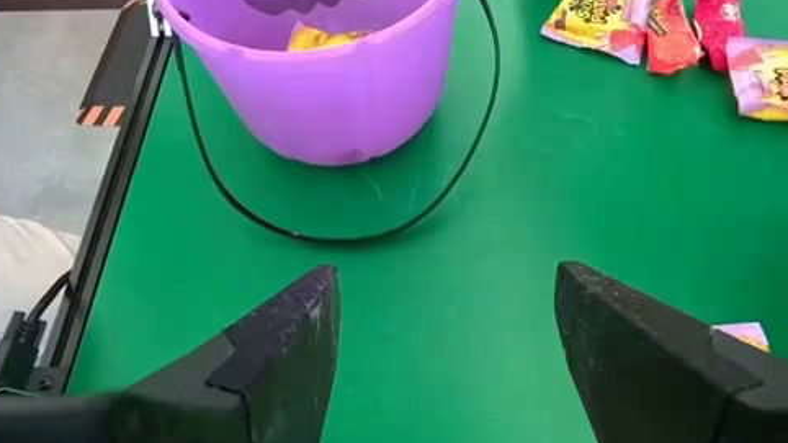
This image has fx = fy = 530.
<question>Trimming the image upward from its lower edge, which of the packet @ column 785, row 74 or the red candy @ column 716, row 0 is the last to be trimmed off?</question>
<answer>the red candy</answer>
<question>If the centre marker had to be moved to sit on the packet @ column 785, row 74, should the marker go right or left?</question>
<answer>right</answer>
